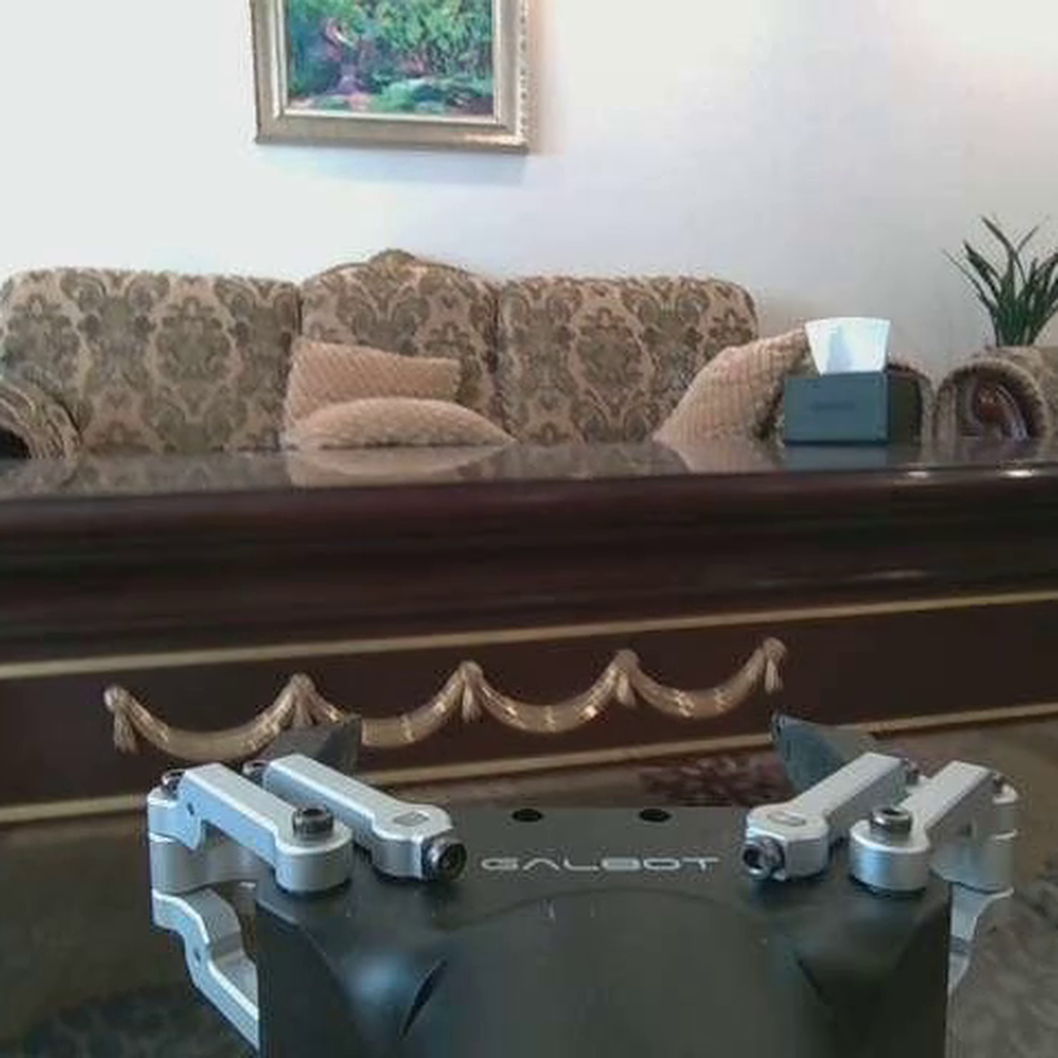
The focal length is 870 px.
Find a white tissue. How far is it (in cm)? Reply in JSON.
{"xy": [849, 342], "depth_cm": 103.1}
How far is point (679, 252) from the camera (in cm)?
276.9
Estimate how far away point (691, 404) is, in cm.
221.4
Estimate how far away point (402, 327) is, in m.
2.345
